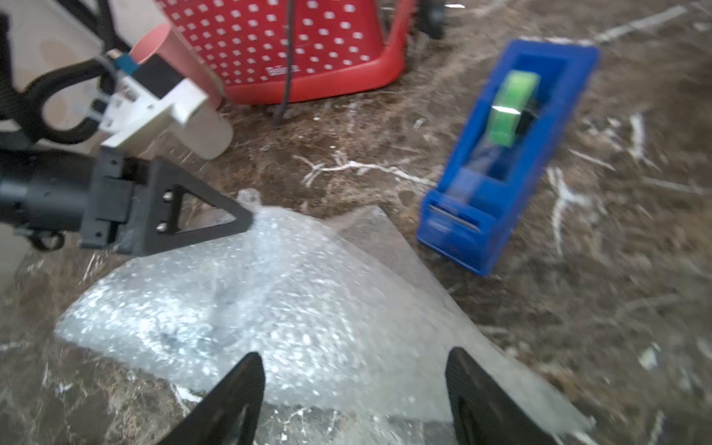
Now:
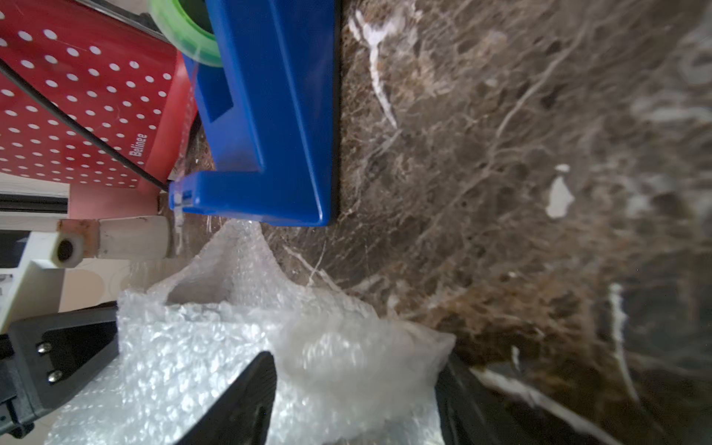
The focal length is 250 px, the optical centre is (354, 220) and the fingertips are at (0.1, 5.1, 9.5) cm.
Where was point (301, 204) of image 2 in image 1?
[480, 254]
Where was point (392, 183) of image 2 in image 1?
[542, 283]
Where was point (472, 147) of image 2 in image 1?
[608, 302]
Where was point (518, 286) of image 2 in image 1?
[608, 387]
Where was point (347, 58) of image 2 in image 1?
[538, 187]
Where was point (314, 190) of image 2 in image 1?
[493, 253]
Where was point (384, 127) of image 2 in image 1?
[551, 249]
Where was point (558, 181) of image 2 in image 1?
[650, 350]
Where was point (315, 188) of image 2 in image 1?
[494, 252]
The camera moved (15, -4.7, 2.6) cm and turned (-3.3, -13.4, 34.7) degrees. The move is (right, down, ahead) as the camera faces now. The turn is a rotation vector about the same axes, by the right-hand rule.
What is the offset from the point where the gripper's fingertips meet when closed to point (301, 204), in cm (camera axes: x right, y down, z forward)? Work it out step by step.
Match in image 1: (480, 254)
Lens distortion: small
Corrected for the turn = (480, 254) rotated by (3.3, 13.4, -34.7) degrees = (554, 135)
Parallax in x = 554 - 301 = 253 px
Pixels from centre = 554 - 354 = 200 px
Depth = (focal length * move right - pixels from centre * move ahead) / parallax = (250 * 15 - 200 * 2.6) / 253 = (3750 - 520) / 253 = 3230 / 253 = 12.8 cm
Right of the camera = (x - centre x) * depth / focal length = (301 - 354) * 12.8 / 250 = -2.7 cm
Down from the camera = (y - centre y) * depth / focal length = (204 - 220) * 12.8 / 250 = -0.8 cm
Offset = (right, down, depth) - fingertips = (-2.7, -0.8, 12.8) - (0.1, 5.1, 9.5) = (-2.8, -5.9, 3.3) cm
Between the fingers? no
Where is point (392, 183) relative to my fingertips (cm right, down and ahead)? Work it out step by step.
Match in image 1: (542, 283)
Lens distortion: small
Corrected for the turn = (542, 283) rotated by (3.3, 13.4, -34.7) degrees = (652, 115)
Parallax in x = 652 - 392 = 260 px
Pixels from centre = 652 - 354 = 298 px
Depth = (focal length * move right - pixels from centre * move ahead) / parallax = (250 * 15 - 298 * 2.6) / 260 = (3750 - 774.8) / 260 = 2975.2 / 260 = 11.4 cm
Right of the camera = (x - centre x) * depth / focal length = (392 - 354) * 11.4 / 250 = 1.7 cm
Down from the camera = (y - centre y) * depth / focal length = (183 - 220) * 11.4 / 250 = -1.7 cm
Offset = (right, down, depth) - fingertips = (1.7, -1.7, 11.4) - (0.1, 5.1, 9.5) = (1.6, -6.8, 1.9) cm
Between the fingers? no
